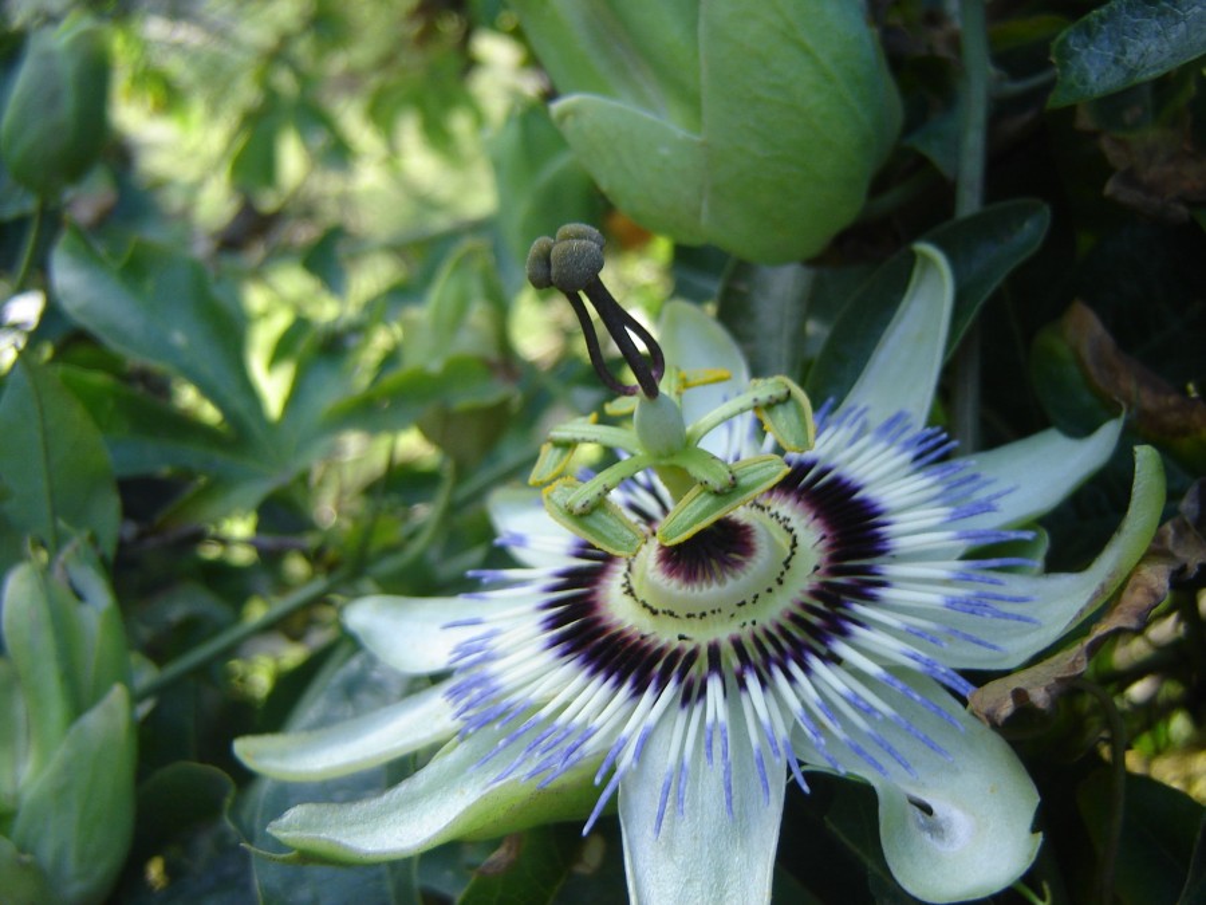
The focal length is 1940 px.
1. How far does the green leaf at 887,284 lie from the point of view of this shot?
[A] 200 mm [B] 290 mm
[A] 200 mm
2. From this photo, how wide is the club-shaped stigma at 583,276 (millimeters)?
4 mm
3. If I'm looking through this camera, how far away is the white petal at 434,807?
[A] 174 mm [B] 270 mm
[A] 174 mm
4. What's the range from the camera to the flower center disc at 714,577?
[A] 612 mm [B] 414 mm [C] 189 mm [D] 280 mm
[C] 189 mm
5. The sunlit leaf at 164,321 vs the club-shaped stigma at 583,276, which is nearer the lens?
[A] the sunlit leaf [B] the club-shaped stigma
[B] the club-shaped stigma
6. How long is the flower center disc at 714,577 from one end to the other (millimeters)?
20 mm
